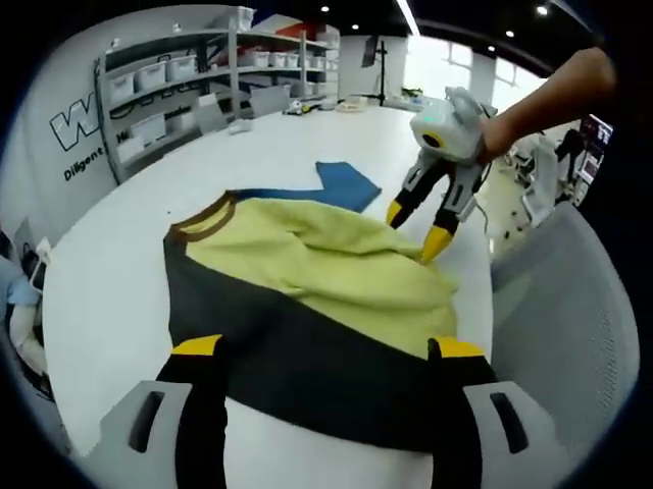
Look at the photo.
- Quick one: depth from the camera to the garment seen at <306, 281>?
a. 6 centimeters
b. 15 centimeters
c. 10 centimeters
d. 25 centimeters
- d
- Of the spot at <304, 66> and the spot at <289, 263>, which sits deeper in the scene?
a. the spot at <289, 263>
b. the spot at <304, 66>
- b
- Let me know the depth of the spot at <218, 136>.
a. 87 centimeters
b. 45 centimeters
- a
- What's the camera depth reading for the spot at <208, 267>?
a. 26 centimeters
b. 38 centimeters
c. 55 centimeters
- a
